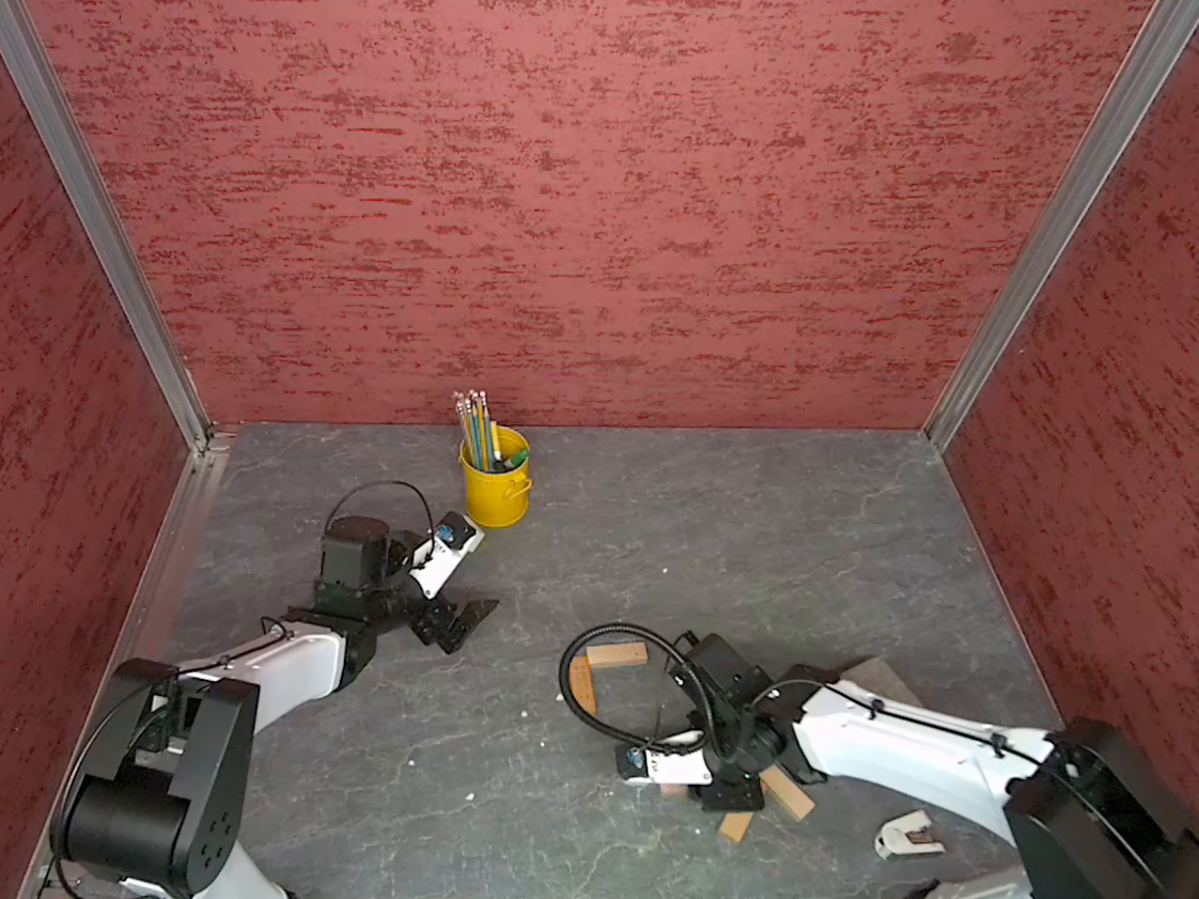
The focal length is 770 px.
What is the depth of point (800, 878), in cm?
82.5
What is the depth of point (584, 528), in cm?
111.8
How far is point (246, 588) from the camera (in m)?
1.048
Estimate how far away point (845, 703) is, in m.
0.605
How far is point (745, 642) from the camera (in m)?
1.018
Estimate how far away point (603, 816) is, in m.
0.864
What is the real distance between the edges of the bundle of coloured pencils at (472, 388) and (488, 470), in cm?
11.2
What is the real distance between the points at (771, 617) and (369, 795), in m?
0.555
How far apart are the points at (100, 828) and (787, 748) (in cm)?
49.7
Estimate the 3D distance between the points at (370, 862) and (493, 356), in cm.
69.7
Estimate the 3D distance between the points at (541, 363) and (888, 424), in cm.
58.4
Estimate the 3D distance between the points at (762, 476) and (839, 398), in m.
0.180
